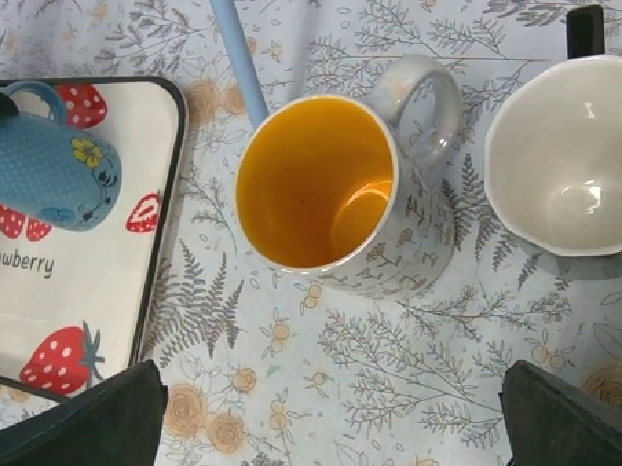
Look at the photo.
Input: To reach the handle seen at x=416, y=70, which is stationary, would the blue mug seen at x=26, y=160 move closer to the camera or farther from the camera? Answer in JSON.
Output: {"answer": "closer"}
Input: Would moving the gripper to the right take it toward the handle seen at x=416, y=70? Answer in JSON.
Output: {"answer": true}
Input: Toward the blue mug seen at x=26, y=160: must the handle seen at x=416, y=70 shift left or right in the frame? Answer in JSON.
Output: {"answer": "left"}
